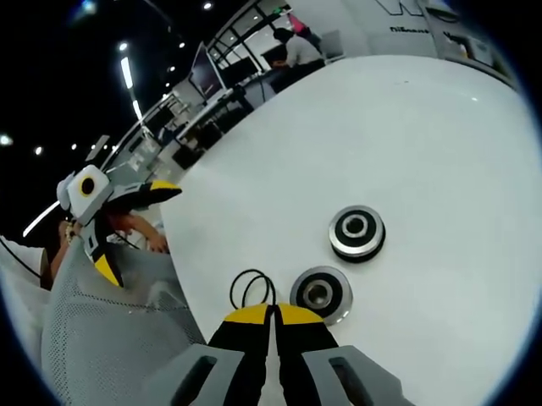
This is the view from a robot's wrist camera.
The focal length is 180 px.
(1) How much depth separates the spot at pixel (x=218, y=174) from the spot at pixel (x=168, y=114), in inches?
Solution: Around 90.2 inches, I think.
(2) From the camera, how far is the spot at pixel (x=358, y=82), in inches?
Solution: Approximately 13.1 inches.
(3) How much more distant from the viewpoint is the spot at pixel (x=212, y=215) than the spot at pixel (x=326, y=307), in inches?
Solution: Around 6.6 inches deeper.
(4) Could you estimate how far the spot at pixel (x=334, y=209) is from the camera, in inches?
Solution: I'd say 6.3 inches.
(5) Not the pixel distance, the real one: how far is the spot at pixel (x=334, y=209) from the spot at pixel (x=212, y=215), in inches?
Solution: That's roughly 7.1 inches.
